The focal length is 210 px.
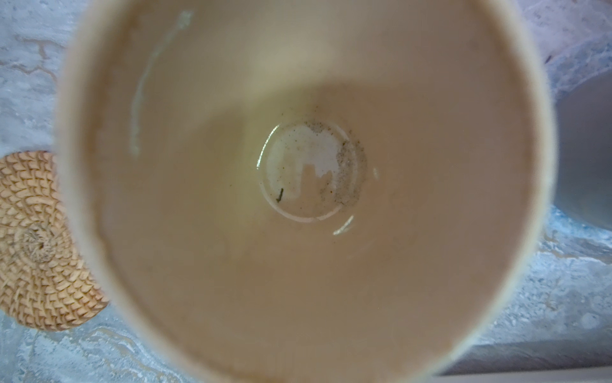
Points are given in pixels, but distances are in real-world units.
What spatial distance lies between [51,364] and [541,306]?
32.6 cm

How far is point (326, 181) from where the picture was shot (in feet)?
0.385

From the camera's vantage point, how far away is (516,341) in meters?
0.135

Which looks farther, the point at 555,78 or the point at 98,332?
the point at 98,332

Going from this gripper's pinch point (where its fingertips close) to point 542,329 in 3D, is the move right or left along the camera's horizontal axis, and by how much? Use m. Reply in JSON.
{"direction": "right", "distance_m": 0.150}

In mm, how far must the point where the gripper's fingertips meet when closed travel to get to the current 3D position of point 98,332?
154

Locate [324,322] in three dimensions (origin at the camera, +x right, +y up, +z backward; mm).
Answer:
(6, -36, -62)

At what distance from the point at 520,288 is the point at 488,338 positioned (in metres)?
0.035

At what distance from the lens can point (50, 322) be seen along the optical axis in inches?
5.51

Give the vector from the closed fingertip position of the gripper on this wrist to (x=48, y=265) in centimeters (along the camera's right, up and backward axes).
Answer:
(-16.2, 0.5, -4.3)

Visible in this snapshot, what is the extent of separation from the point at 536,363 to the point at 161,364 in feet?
0.802

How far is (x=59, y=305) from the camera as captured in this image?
5.47 inches

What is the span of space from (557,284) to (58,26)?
333mm

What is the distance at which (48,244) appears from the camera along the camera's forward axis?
0.136 metres

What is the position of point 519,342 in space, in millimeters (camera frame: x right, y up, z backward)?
(135, -91, -135)

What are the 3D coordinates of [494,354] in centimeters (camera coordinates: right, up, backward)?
(12.1, -9.9, -13.6)

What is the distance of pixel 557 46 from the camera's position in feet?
0.386

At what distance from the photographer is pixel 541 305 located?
0.433 feet

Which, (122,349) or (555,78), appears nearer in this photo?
(555,78)

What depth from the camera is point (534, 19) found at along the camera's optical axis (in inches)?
4.60

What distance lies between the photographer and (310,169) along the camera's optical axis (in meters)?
0.117

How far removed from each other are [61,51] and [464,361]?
307 mm

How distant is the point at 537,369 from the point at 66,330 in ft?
1.021

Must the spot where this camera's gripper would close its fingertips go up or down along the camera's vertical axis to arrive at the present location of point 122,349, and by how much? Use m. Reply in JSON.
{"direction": "down", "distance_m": 0.053}
